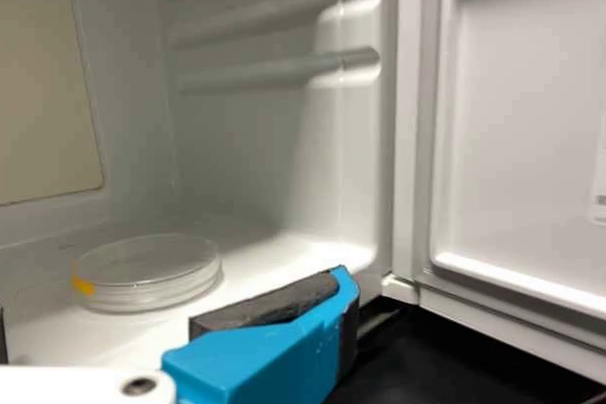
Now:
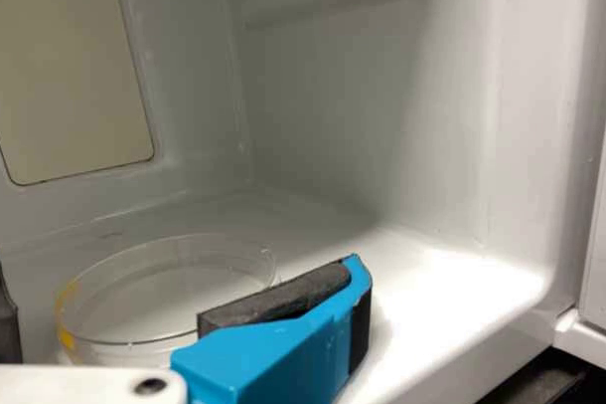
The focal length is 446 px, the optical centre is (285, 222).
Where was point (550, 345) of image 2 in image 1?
[380, 294]
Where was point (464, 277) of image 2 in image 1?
[329, 253]
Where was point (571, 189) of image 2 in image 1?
[380, 200]
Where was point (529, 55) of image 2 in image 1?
[354, 129]
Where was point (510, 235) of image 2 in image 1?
[354, 229]
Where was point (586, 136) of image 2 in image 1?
[384, 171]
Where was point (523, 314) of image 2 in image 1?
[359, 269]
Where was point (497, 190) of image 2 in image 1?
[345, 204]
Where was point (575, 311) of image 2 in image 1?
[392, 273]
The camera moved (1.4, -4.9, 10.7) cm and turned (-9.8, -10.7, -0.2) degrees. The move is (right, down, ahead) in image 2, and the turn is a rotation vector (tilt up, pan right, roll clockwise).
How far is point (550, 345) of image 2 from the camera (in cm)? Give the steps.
Same point in image 1: (380, 294)
Lens distortion: small
Corrected for the turn = (380, 294) rotated by (9.8, 10.7, 0.2) degrees = (470, 219)
Parallax in y = 219 - 345 = -126 px
Pixels from centre = 219 - 222 = -3 px
Depth = (focal length × move down - pixels from centre × move ahead) / parallax = (446 × (-4.9) - (-3) × 10.7) / (-126) = (-2185.4 - (-32.1)) / (-126) = -2153.3 / (-126) = 17.1 cm
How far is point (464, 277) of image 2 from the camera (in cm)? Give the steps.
Same point in image 1: (329, 253)
Lens distortion: small
Corrected for the turn = (329, 253) rotated by (9.8, 10.7, 0.2) degrees = (416, 176)
Parallax in y = 176 - 277 = -101 px
Pixels from centre = 176 - 222 = -46 px
Depth = (focal length × move down - pixels from centre × move ahead) / parallax = (446 × (-4.9) - (-46) × 10.7) / (-101) = (-2185.4 - (-492.2)) / (-101) = -1693.2 / (-101) = 16.8 cm
